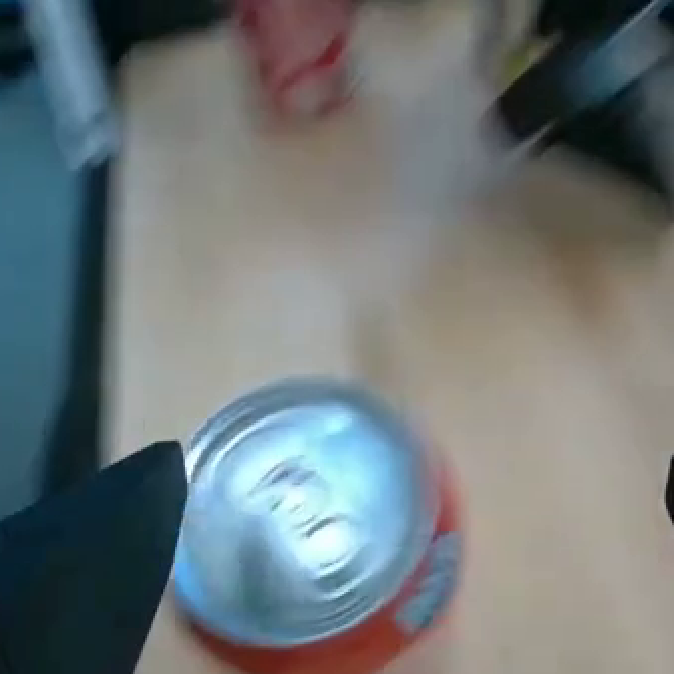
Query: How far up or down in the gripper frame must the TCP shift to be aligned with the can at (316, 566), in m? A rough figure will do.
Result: 0.02 meters down
